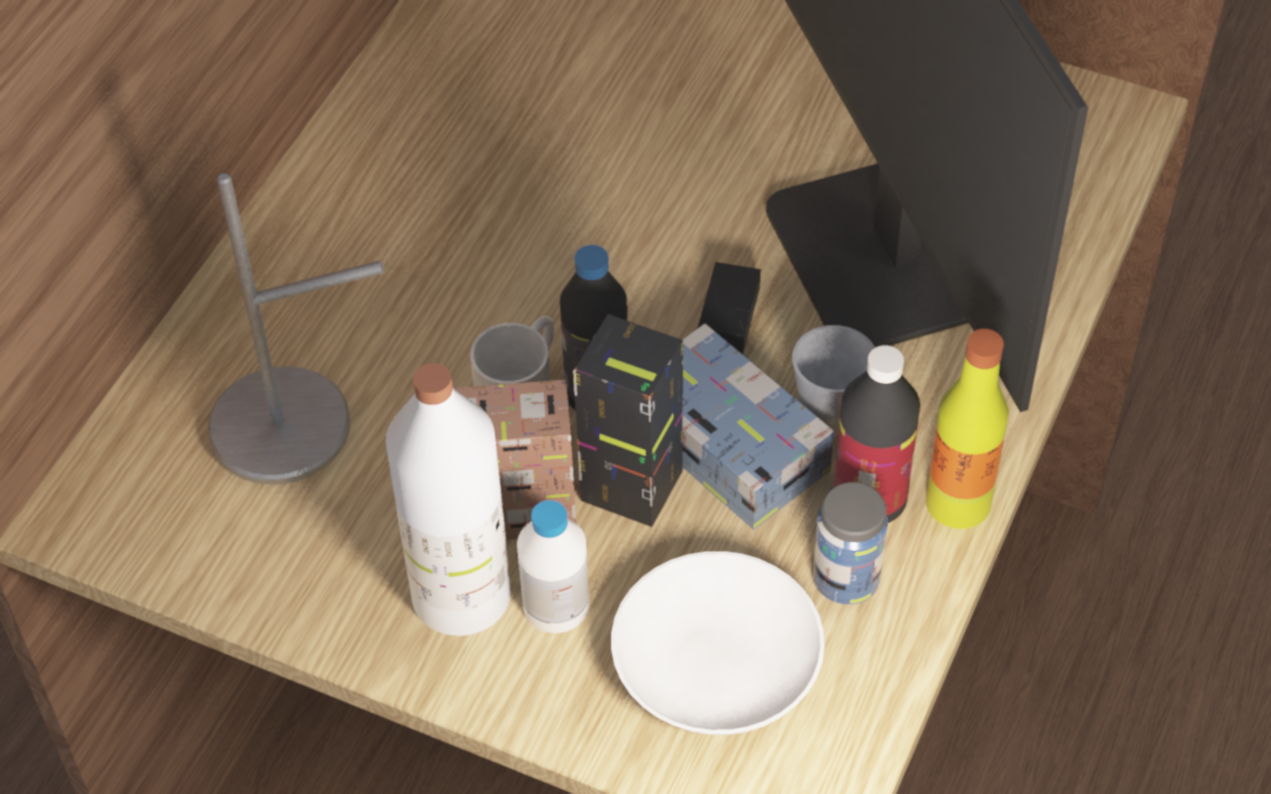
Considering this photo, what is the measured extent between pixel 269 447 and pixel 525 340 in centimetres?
25.7

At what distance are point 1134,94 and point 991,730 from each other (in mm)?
831

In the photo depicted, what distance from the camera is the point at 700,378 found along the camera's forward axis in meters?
2.130

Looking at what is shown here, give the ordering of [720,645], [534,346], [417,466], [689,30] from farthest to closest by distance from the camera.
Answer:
[689,30] → [534,346] → [720,645] → [417,466]

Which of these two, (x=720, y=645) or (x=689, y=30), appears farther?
(x=689, y=30)

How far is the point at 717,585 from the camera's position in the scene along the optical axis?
2.043 m

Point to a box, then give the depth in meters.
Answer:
[731,302], 2.229 meters

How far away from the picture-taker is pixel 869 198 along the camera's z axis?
233.4cm

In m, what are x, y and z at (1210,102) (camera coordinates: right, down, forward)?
(0.861, -0.440, 3.474)

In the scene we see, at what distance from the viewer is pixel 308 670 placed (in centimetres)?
201.9

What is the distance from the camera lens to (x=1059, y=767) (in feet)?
9.180

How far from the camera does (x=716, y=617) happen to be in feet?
6.694

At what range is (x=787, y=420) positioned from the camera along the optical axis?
2099mm

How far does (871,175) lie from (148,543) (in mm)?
808

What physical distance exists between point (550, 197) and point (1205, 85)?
1.506m

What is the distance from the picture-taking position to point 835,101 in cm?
243.1

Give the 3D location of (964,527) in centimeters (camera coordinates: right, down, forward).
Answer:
(29.7, 11.8, 209.8)

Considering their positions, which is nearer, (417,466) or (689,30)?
(417,466)
